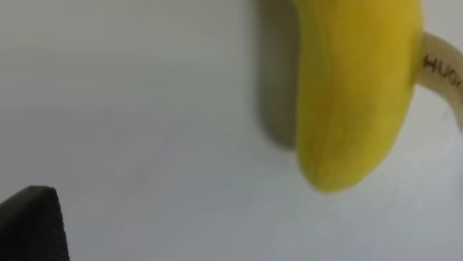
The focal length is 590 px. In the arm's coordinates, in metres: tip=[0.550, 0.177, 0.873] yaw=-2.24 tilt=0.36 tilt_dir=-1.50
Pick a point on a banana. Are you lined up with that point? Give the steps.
Banana: at (343, 24)
Spot straight below the gripper: (212, 104)
Gap right in the picture ≈ 0.037 m
Gap up in the picture ≈ 0.033 m
Picture right, in the arm's axes = (cos(yaw), sin(yaw)) = (cos(-2.24), sin(-2.24)) = (-0.620, -0.784)
Picture up, in the arm's axes = (-sin(yaw), cos(yaw)) = (0.784, -0.620)
Move = gap right · picture right + gap up · picture up = 0.037 · (-0.620, -0.784) + 0.033 · (0.784, -0.620) = (0.003, -0.049) m
New position = tip + move = (0.550, 0.177) + (0.003, -0.049) = (0.553, 0.128) m
Distance to move = √(0.003² + (-0.049)²) = 0.049 m
Lined up (within 0.02 m)? 0.049 ≥ 0.02, so no
